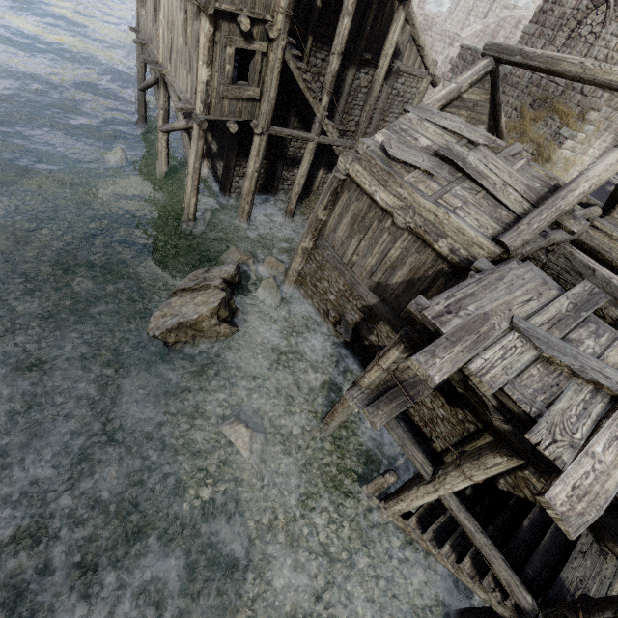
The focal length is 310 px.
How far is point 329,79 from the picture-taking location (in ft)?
37.0

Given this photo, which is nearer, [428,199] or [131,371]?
[428,199]

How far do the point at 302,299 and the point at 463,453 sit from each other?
758 cm

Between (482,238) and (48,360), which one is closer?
(482,238)

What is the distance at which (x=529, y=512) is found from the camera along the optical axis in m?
6.49

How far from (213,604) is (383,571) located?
358cm

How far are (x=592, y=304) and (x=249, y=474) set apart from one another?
7.83 metres

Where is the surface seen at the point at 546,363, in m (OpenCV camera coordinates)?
(3.48, 0.80, 4.54)

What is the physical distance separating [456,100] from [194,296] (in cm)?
977

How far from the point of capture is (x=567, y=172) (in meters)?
17.5

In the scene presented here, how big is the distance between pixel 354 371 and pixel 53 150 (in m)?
17.1

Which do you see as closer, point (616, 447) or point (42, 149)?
point (616, 447)

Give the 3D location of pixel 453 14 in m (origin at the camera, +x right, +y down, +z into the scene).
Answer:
(18.51, -37.71, 39.62)

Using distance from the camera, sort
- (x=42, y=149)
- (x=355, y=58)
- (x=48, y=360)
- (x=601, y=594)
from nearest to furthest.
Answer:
1. (x=601, y=594)
2. (x=48, y=360)
3. (x=355, y=58)
4. (x=42, y=149)

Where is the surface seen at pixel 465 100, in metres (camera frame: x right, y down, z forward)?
(4.89, -6.48, 9.62)

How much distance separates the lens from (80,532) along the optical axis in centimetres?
602

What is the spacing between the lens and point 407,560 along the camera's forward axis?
277 inches

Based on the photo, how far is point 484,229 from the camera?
6.46 metres

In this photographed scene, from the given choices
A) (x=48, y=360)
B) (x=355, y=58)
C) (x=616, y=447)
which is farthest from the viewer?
(x=355, y=58)

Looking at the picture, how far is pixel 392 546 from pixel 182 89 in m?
15.2

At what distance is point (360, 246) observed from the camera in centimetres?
888

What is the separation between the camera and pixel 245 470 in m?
7.54

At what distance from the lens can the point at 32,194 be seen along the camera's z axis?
39.8 feet
